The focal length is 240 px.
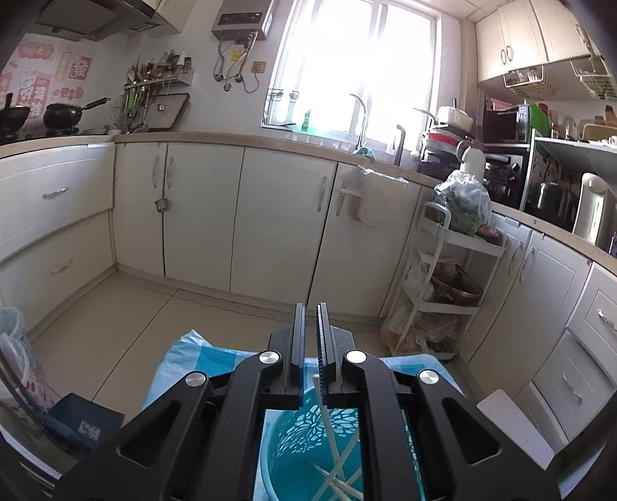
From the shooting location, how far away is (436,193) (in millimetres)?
783

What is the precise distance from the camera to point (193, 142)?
0.831 metres

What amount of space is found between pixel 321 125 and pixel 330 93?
242 millimetres

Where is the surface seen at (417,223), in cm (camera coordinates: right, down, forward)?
(46.8, -11.3, 92.0)

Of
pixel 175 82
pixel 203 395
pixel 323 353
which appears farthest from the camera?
pixel 175 82

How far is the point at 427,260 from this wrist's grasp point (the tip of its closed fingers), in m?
0.804

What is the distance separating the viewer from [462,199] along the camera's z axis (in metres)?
0.676

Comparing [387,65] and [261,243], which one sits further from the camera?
[387,65]

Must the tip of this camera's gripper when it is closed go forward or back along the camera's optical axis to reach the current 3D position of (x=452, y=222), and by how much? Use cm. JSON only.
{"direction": "forward", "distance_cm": 56.7}

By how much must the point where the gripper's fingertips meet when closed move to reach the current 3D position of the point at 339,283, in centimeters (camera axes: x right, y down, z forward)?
(14.8, 11.3, 91.5)

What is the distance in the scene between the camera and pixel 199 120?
124.9 cm

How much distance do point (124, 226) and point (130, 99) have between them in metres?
0.935

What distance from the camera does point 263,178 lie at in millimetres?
890

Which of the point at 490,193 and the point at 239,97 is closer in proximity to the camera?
the point at 490,193

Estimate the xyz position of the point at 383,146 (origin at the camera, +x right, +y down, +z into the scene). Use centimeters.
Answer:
(50.1, -67.4, 138.0)

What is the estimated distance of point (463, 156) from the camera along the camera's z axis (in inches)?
36.47

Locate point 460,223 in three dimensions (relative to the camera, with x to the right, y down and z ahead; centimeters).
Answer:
(52.3, -9.2, 68.4)

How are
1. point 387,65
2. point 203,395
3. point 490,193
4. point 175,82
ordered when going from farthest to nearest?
point 387,65 → point 175,82 → point 490,193 → point 203,395

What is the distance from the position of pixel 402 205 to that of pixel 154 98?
1.618m

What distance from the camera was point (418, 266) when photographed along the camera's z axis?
0.855 meters

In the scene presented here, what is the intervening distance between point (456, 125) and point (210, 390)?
1511 millimetres

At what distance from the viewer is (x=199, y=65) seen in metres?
1.095

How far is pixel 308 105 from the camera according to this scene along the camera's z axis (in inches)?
51.44

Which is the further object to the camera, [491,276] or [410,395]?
[491,276]

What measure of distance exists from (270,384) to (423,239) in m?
0.930

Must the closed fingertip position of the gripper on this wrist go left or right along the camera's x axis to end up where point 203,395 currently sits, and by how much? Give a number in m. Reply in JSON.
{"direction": "left", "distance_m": 0.032}

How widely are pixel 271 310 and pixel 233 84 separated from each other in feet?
4.504
